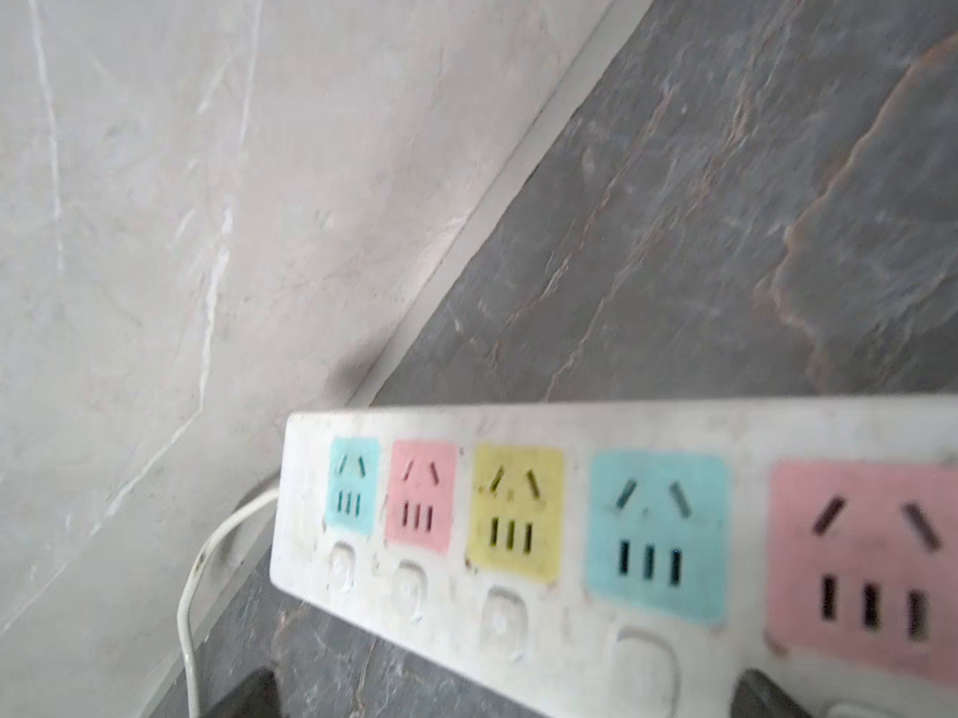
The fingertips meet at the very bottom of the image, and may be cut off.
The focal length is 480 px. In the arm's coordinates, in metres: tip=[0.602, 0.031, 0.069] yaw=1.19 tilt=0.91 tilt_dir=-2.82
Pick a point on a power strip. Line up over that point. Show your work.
Power strip: pixel (604, 554)
Going straight down, the gripper lands at: (601, 654)
Gap right in the image ≈ 0.002 m
Gap up in the image ≈ 0.022 m
Image right, in the arm's axes = (cos(yaw), sin(yaw)) = (cos(1.19), sin(1.19)) = (0.372, 0.928)
Image up, in the arm's axes = (-sin(yaw), cos(yaw)) = (-0.928, 0.372)
Move = gap right * image right + gap up * image up = 0.002 * (0.372, 0.928) + 0.022 * (-0.928, 0.372) = (-0.020, 0.010) m
Goal = tip + move = (0.602, 0.031) + (-0.020, 0.010) = (0.582, 0.041) m
Length of the move = sqrt((-0.020)^2 + 0.010^2) = 0.022 m
Lined up before moving (within 0.02 m)? 0.022 >= 0.02, so no
